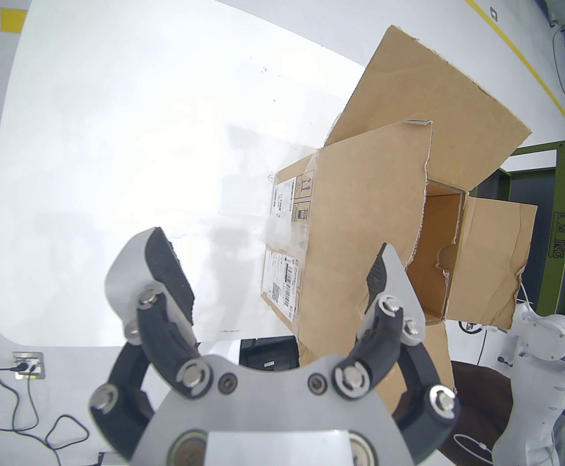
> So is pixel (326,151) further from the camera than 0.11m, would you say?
Yes.
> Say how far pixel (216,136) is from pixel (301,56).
Around 0.237m.
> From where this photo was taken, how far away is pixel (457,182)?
Roughly 0.326m.
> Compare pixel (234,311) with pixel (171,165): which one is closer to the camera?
Pixel (171,165).
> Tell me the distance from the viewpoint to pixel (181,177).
Estimated at 0.344m.
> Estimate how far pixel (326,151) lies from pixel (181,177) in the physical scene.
Just about 0.237m.
